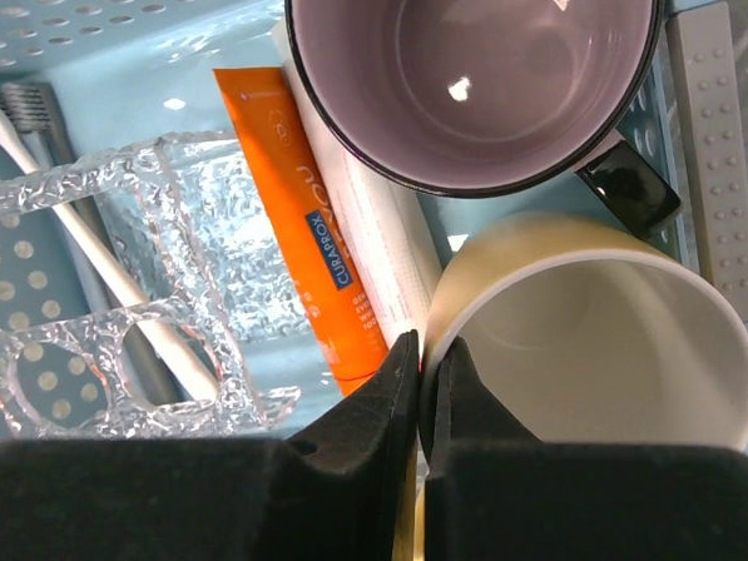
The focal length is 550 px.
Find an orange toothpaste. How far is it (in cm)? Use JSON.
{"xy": [262, 108], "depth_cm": 19.9}
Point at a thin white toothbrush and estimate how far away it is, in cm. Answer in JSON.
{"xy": [196, 380], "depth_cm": 26.4}
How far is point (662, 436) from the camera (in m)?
0.16
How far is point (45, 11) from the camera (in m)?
0.18
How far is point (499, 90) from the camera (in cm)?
21.0
